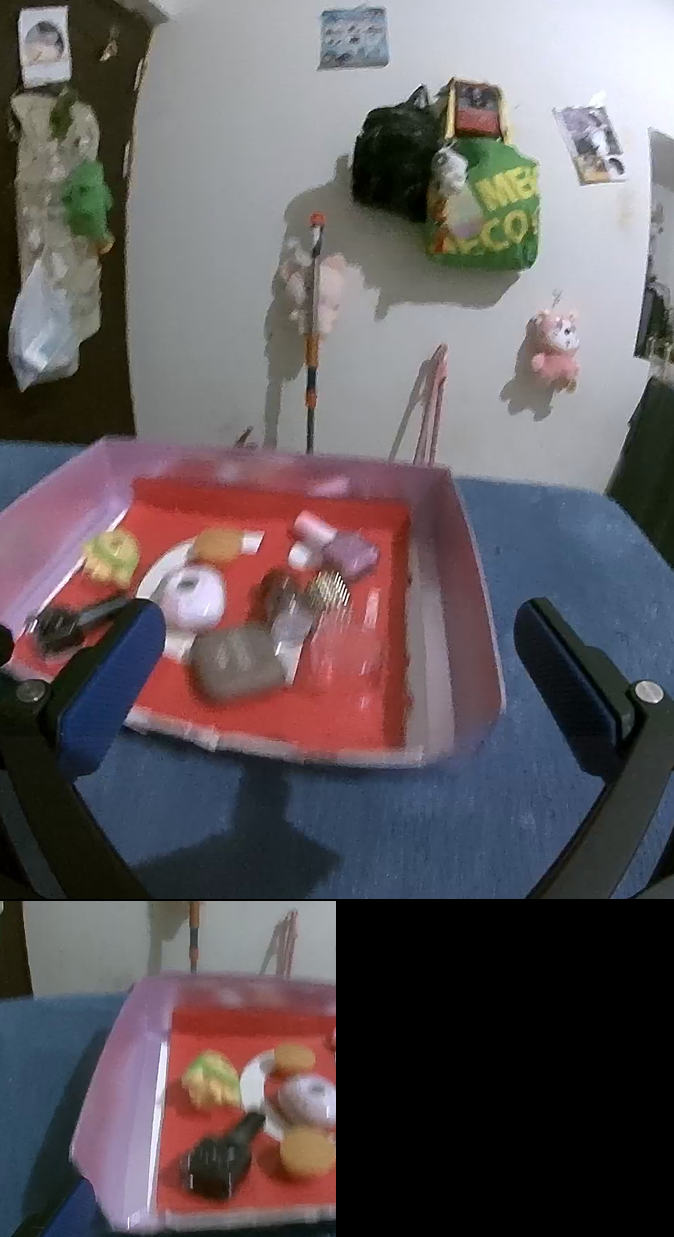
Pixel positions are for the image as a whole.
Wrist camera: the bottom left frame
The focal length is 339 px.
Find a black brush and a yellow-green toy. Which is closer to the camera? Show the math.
Black brush: pixel (221, 1160), depth: about 18.8 cm
Yellow-green toy: pixel (211, 1080), depth: about 23.7 cm
Depths: 18.8 < 23.7
Closer: black brush
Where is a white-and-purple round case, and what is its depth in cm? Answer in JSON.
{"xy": [312, 1099], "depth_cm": 23.4}
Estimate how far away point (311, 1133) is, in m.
0.21
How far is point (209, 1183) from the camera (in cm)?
17.9
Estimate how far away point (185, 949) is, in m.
1.24
